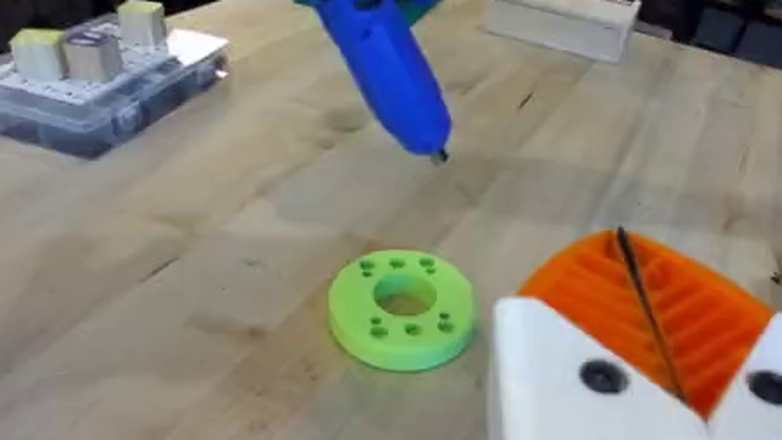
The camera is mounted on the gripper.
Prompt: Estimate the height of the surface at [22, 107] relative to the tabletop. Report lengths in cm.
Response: 2.5

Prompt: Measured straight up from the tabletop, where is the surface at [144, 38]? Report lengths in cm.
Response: 4.4

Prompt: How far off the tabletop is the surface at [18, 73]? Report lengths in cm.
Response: 3.9

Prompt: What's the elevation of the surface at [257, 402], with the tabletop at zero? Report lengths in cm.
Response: 0.0

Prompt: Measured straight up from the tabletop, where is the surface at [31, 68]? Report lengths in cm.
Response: 4.7

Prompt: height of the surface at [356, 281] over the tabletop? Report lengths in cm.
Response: 2.1

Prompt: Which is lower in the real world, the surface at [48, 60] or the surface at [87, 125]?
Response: surface at [87, 125]

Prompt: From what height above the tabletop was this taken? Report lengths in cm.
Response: 27.8

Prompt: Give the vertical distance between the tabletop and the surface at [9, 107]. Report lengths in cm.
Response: 2.3

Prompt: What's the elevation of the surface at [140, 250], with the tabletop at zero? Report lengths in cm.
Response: 0.0

